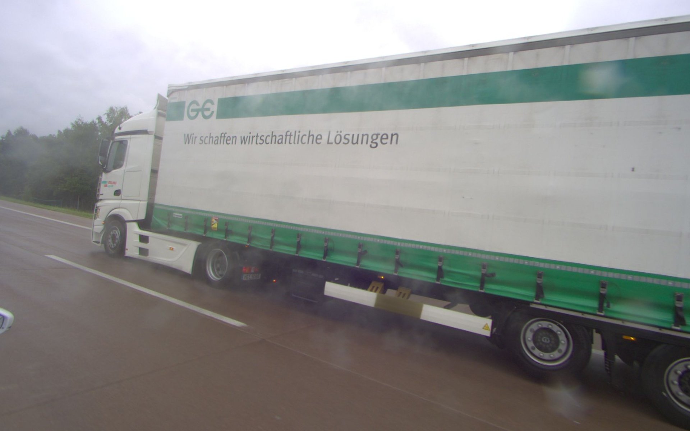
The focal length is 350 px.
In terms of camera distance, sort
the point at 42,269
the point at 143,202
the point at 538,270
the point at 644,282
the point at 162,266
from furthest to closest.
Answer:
1. the point at 143,202
2. the point at 162,266
3. the point at 42,269
4. the point at 538,270
5. the point at 644,282

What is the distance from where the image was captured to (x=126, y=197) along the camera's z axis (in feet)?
27.9

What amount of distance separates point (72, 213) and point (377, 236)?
24886 mm

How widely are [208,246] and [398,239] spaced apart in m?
3.86

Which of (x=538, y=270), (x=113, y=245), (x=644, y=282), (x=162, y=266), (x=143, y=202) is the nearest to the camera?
(x=644, y=282)

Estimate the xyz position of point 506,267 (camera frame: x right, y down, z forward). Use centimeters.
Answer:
(198, 51, 438)

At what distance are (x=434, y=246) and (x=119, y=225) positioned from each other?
24.9 feet

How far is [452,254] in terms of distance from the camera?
456 cm

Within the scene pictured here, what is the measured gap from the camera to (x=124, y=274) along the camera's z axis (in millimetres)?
6972

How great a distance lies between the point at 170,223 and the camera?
753 cm

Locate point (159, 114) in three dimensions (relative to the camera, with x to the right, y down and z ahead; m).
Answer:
(-4.35, -2.47, 8.25)

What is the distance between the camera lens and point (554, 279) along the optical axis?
4.09 metres

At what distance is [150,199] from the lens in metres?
8.01

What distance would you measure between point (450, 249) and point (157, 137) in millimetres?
6950

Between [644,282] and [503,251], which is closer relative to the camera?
[644,282]

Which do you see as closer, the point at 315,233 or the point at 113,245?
the point at 315,233

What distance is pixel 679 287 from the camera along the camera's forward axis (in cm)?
347

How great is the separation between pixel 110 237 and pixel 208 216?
3520 millimetres

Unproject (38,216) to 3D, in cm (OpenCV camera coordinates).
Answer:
(-1520, -42, 1750)

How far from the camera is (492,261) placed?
14.4 feet

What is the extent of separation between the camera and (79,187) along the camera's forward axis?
4923 cm

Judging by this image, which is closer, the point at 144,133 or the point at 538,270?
the point at 538,270

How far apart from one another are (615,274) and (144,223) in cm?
848
